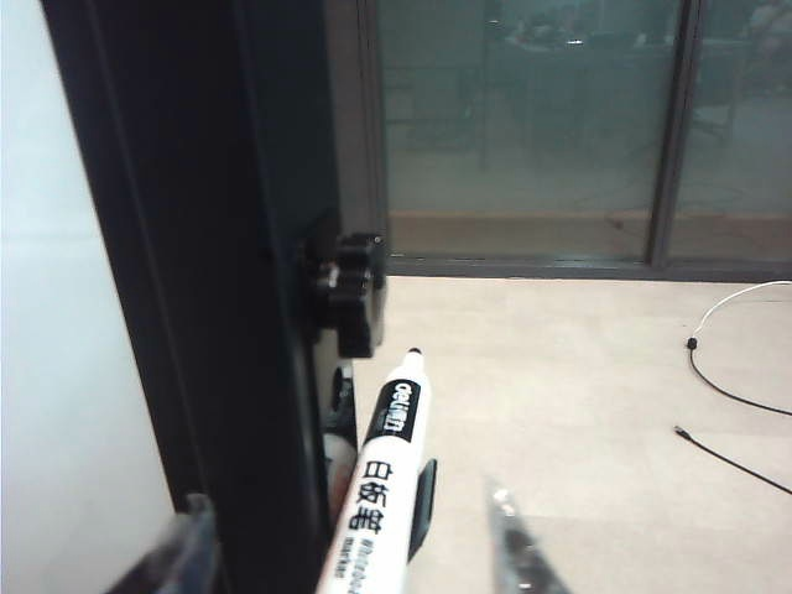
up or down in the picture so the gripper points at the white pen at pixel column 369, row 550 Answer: down
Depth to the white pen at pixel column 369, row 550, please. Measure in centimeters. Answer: around 10.7 centimeters
